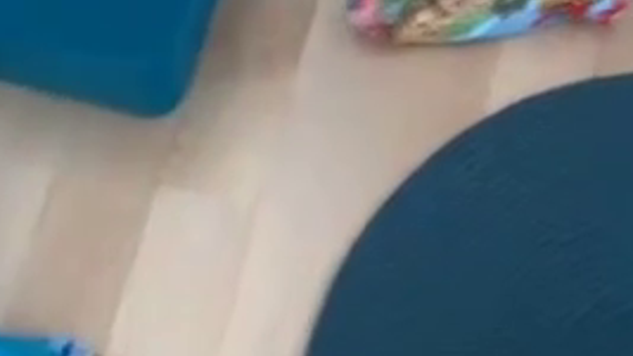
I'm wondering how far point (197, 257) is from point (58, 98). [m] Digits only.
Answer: 0.105
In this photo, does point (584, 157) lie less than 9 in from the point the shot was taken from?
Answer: Nope
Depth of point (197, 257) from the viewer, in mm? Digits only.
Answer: 347
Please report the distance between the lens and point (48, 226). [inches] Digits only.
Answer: 13.7
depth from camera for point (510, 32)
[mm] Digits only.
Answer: 390
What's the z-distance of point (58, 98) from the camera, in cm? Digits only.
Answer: 37.1
